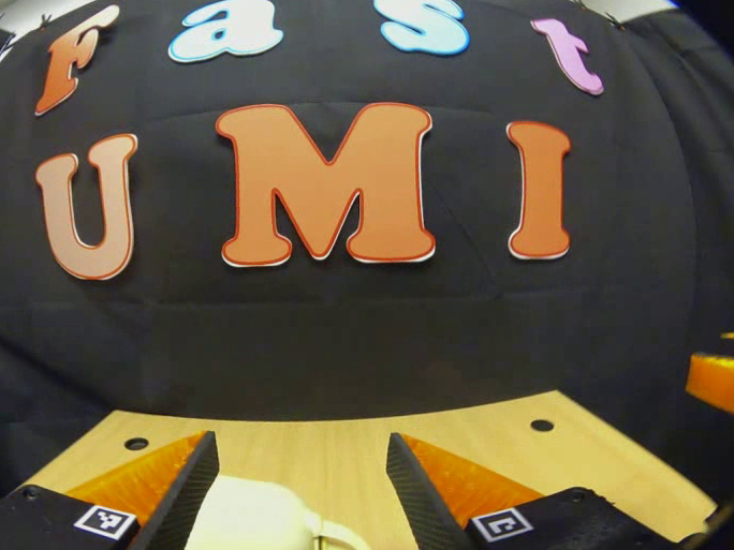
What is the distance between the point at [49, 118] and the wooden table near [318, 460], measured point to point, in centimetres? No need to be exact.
101 centimetres

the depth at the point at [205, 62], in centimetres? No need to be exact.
46 centimetres

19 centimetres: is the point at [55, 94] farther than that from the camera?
yes

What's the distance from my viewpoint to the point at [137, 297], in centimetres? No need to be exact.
56 centimetres

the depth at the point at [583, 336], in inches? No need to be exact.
25 inches

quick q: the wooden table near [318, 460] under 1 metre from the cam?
yes

